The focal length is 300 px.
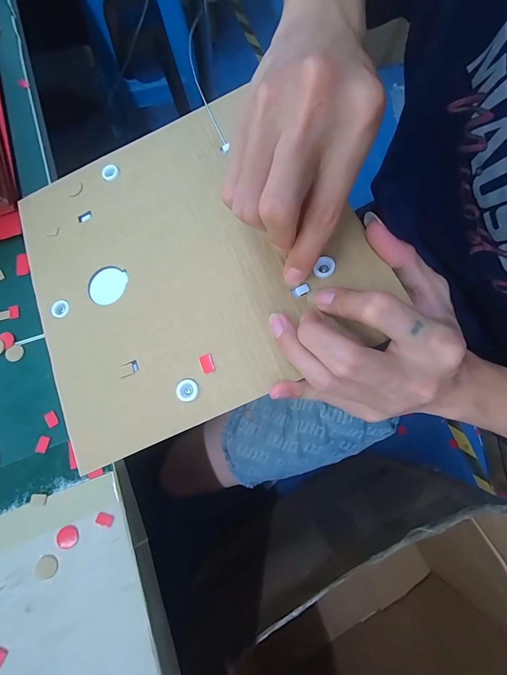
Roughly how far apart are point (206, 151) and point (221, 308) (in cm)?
12.5

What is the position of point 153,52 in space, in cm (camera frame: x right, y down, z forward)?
(-33.5, -95.3, 100.5)

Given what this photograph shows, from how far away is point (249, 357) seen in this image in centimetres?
17.8

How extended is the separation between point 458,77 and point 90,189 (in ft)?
0.958

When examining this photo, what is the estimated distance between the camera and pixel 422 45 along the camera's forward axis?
0.763 ft

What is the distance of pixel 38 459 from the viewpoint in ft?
0.722

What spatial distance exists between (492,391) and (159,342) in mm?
228

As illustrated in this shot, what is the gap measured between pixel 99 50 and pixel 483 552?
6.330 ft

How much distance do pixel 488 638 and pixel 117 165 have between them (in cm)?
104.4

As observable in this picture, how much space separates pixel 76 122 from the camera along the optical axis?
108.2 centimetres

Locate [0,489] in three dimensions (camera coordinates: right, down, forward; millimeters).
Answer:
(-180, 108, 214)

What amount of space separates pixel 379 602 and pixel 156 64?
1.818m

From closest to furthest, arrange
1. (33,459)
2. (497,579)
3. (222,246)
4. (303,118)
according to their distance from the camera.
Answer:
(303,118)
(222,246)
(33,459)
(497,579)

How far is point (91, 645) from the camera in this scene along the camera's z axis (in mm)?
191

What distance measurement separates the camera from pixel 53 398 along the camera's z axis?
0.761 feet

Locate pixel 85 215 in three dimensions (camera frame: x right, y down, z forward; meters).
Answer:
(-0.126, -0.091, 0.225)

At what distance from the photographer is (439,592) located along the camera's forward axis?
773 millimetres

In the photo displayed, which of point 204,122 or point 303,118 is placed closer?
point 303,118

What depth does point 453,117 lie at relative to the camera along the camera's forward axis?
245 mm

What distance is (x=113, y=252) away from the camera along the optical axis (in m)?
0.213

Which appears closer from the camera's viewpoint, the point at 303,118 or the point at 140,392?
the point at 303,118

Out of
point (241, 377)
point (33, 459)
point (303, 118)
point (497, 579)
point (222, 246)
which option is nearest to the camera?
point (303, 118)

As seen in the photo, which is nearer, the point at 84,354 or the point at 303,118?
the point at 303,118
